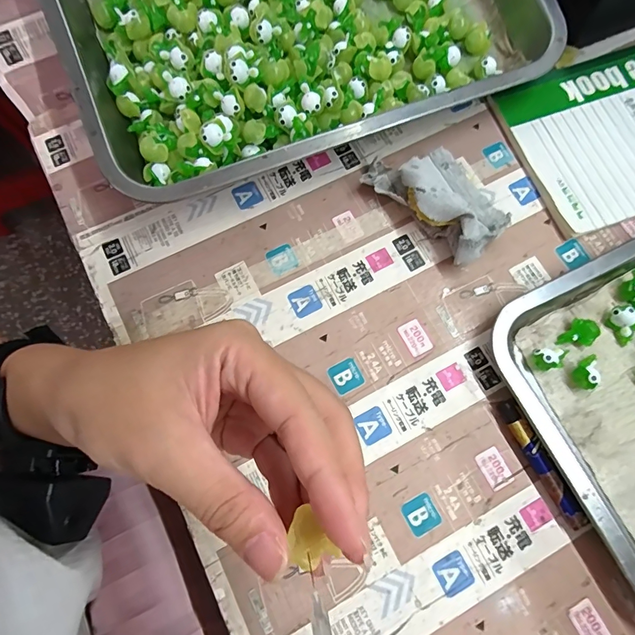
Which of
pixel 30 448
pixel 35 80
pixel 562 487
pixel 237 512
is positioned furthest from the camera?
pixel 35 80

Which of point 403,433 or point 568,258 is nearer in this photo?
point 403,433

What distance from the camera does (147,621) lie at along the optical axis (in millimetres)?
253

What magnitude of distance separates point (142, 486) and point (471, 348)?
10.02 inches

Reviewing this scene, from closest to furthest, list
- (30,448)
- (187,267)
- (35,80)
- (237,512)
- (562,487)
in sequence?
(237,512) < (30,448) < (562,487) < (187,267) < (35,80)

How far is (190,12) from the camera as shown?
30.4cm

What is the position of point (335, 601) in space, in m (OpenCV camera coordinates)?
(0.010, 0.166, 0.234)

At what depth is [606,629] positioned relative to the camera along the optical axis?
0.23 meters

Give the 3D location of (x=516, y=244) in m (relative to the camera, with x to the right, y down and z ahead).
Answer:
(0.147, -0.054, 0.297)

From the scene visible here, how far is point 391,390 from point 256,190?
0.590 feet

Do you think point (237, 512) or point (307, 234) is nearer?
point (237, 512)

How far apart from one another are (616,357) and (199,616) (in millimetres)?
335

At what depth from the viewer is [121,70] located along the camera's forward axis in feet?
0.96

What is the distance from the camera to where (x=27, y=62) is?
336 mm

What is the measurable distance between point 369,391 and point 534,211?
0.619ft

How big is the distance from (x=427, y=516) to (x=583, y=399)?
0.13m

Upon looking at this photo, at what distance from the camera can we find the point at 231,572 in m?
0.24

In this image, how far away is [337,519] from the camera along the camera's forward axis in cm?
11.7

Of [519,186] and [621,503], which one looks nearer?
[621,503]

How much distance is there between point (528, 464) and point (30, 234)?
4.998 feet

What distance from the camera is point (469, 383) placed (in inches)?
10.58

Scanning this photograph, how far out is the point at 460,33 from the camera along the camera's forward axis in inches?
13.24

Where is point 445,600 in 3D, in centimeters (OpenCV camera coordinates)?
(7.5, 16.6, 23.6)
